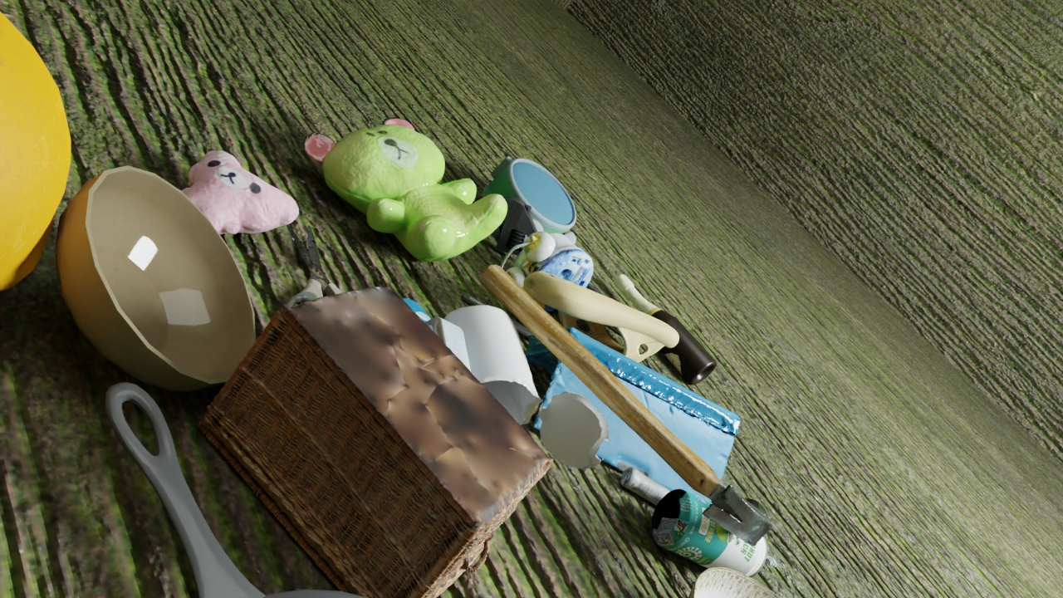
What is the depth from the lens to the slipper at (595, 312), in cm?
86.3
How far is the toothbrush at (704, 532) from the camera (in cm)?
74.3
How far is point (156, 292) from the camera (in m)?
0.470
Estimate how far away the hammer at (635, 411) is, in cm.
66.3
